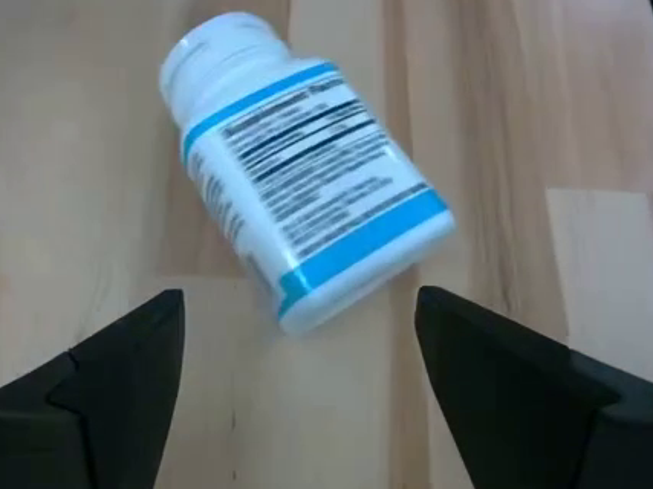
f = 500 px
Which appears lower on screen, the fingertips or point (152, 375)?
point (152, 375)
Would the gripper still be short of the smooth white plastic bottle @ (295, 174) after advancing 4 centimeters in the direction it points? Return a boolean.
false
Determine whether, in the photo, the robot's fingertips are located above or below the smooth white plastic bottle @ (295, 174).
below
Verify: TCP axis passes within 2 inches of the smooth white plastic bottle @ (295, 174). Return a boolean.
true
